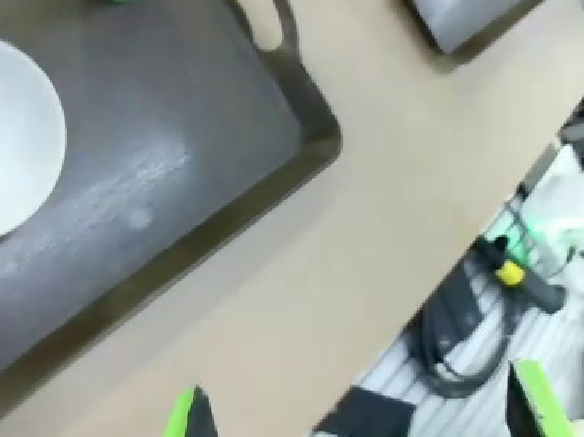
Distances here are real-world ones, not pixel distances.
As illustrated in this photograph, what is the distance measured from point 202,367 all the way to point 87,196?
5.78 inches

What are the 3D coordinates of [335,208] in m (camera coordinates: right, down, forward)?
(0.040, -0.009, 0.499)

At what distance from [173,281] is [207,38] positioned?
197mm

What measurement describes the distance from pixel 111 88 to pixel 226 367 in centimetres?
21.9

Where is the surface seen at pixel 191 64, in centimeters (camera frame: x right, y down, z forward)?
(-7.9, -12.0, 41.4)

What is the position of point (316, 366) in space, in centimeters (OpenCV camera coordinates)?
(2.0, 12.6, 45.6)

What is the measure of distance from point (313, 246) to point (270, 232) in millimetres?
47

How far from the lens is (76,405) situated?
1.064 ft

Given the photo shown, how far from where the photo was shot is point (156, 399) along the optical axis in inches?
14.20

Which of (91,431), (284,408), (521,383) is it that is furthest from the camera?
(284,408)

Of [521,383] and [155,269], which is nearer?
[521,383]

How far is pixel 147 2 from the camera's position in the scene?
395mm

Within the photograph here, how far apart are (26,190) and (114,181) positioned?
0.222 ft

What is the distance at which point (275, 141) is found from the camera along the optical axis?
456 mm

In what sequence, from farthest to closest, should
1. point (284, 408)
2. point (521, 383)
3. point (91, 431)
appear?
point (284, 408) > point (91, 431) > point (521, 383)

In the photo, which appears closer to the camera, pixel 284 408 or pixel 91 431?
pixel 91 431

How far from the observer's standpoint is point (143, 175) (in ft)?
1.233

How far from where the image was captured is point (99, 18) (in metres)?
0.367

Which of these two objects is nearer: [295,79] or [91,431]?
[91,431]

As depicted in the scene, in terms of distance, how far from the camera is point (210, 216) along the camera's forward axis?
1.326 ft

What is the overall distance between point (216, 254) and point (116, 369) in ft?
0.376

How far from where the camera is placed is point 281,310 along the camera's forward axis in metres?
0.442

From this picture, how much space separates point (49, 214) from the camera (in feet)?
1.074
